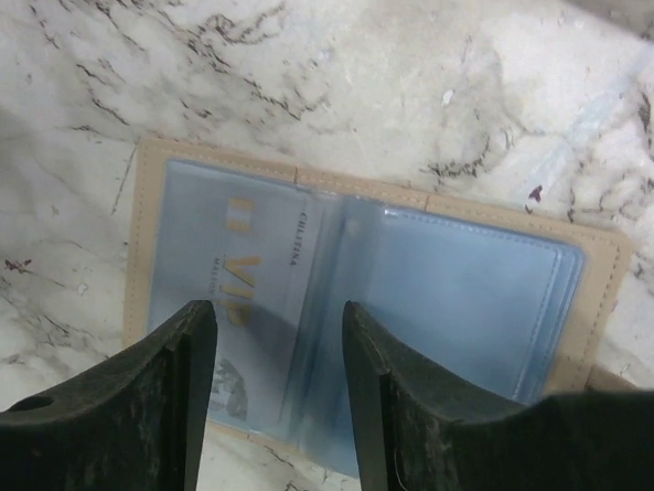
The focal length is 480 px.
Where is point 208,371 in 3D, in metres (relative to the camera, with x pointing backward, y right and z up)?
(-0.133, -0.034, -0.036)

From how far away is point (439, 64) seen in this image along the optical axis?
14.5 centimetres

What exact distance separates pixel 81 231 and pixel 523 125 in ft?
0.53

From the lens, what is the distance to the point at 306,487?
0.595ft

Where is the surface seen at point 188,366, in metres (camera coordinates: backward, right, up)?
(-0.108, -0.032, -0.028)

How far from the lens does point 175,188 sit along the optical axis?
17.0cm

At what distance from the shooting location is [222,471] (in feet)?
0.62

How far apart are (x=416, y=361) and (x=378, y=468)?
2.1cm

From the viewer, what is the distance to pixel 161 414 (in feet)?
0.29

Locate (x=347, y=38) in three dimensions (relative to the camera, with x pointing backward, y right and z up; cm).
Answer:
(-14.9, 0.6, 6.4)

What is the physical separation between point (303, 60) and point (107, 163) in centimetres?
8.3

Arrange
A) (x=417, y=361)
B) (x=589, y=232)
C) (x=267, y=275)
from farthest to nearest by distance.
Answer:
(x=267, y=275) > (x=589, y=232) > (x=417, y=361)

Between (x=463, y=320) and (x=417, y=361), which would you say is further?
(x=463, y=320)

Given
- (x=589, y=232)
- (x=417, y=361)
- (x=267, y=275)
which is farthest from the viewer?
(x=267, y=275)

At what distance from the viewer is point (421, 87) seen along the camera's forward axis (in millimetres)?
147

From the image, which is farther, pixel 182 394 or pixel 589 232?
pixel 589 232

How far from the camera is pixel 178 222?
0.564 ft

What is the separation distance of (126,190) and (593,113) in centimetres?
15.5

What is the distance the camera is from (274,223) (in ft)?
0.53

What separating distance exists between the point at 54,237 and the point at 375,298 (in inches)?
5.14

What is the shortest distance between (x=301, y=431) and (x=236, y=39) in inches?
5.50

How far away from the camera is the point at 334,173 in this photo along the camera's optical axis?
6.20 inches

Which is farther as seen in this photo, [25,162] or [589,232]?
[25,162]
